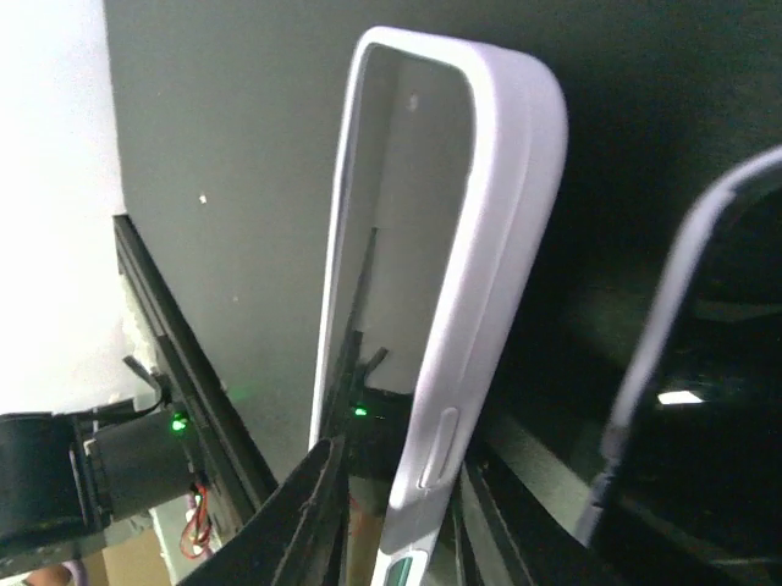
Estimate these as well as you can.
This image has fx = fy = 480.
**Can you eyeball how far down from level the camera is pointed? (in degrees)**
35 deg

